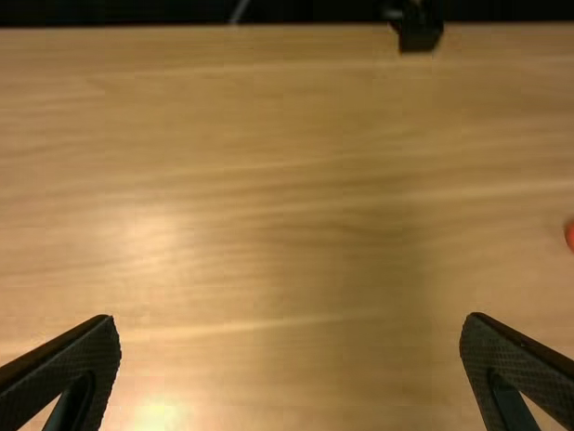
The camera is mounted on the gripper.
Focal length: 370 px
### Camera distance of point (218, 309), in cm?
32.3 centimeters.

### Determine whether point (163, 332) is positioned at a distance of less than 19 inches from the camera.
Yes.

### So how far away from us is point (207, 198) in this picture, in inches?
14.1 inches.

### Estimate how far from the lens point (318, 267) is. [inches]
13.5 inches.

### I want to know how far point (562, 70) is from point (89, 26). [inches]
23.8 inches.

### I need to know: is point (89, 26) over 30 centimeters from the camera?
Yes.

